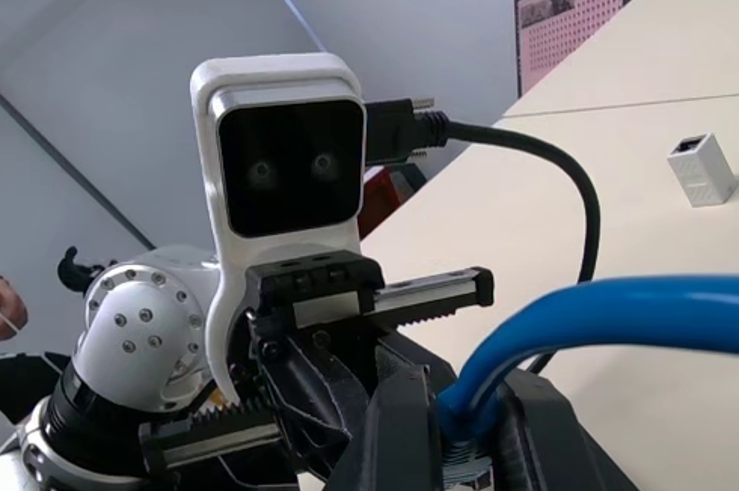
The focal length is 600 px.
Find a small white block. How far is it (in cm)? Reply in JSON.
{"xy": [702, 169], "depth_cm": 29.9}
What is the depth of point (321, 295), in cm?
16.0
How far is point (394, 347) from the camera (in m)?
0.156
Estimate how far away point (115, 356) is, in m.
0.236
